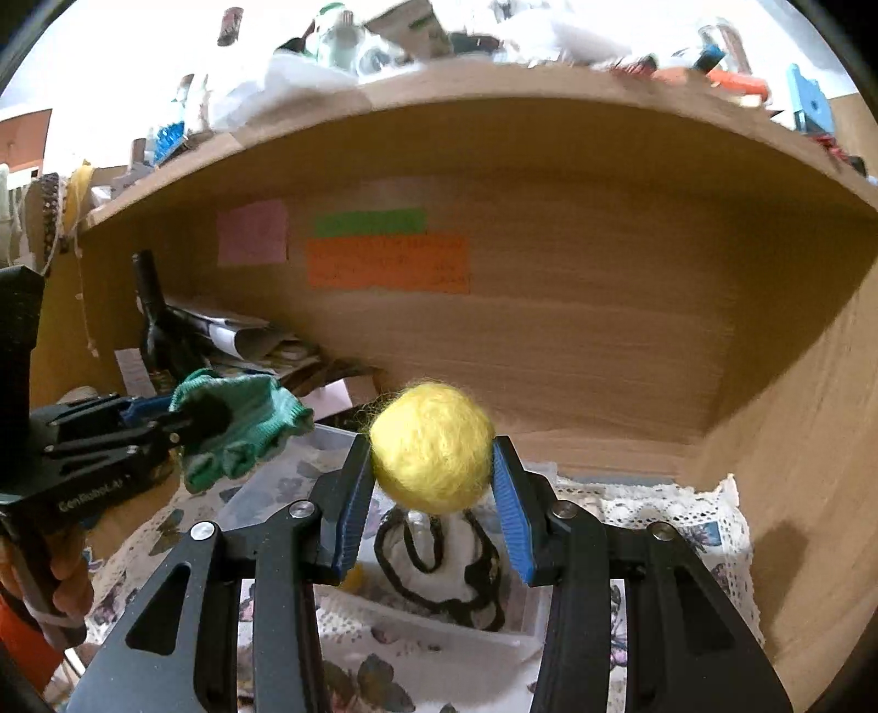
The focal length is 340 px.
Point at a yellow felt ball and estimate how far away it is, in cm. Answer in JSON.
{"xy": [431, 439], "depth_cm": 10.7}
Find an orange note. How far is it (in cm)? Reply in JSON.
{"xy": [412, 263], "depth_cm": 36.0}
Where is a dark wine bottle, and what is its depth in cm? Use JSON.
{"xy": [165, 347], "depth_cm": 28.9}
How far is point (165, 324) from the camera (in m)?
0.289
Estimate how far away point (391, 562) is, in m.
0.248
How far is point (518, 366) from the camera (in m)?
0.372
